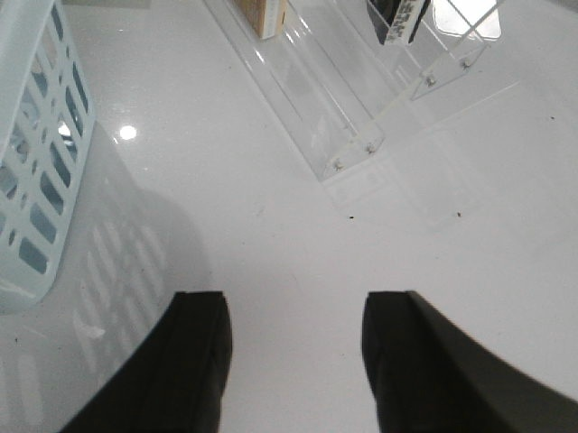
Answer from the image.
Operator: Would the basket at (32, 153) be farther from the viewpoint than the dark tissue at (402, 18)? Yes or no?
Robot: No.
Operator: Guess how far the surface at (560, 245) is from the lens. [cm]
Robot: About 35.7 centimeters.
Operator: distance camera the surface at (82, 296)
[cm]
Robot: About 30.2 centimeters.
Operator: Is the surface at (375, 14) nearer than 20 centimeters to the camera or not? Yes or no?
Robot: No.
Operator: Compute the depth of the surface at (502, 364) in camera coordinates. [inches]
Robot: About 3.2 inches.
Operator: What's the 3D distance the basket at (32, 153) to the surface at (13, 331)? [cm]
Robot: About 13.2 centimeters.
